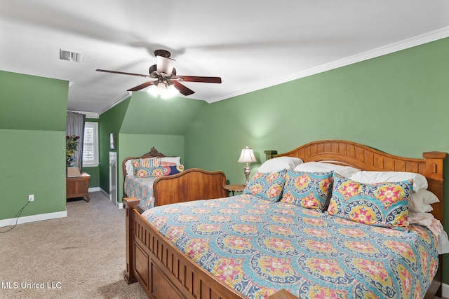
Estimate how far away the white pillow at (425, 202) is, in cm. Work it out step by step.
Endpoints: (409, 201), (439, 201)
Real size ≈ 25.6 cm
Size in the image = 439 - 409 = 30 px
Focal length ≈ 240 px
Distance from the camera = focal length * real size / size in the image = 240 * 25.6 / 30 = 204.8 cm
